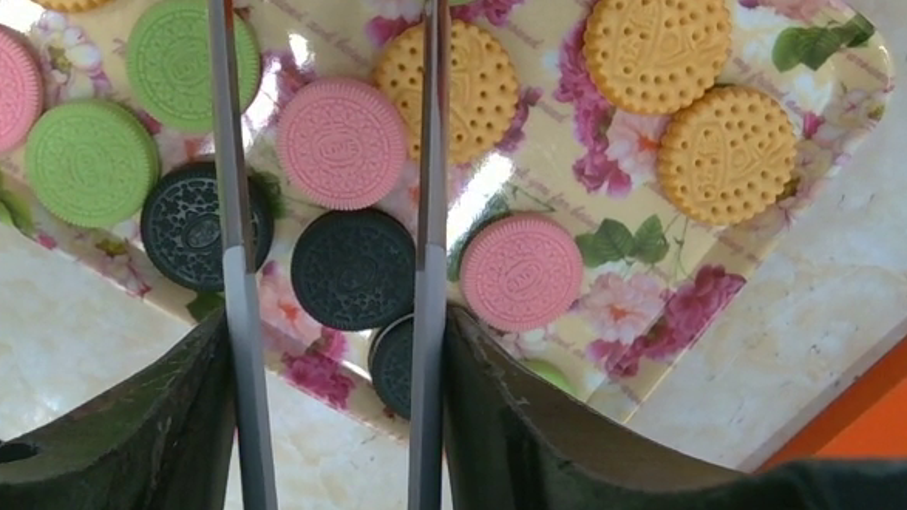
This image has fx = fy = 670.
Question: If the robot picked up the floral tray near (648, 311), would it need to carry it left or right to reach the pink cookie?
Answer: Left.

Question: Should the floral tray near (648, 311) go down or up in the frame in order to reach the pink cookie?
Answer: Up.

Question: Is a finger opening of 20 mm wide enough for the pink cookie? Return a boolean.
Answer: False

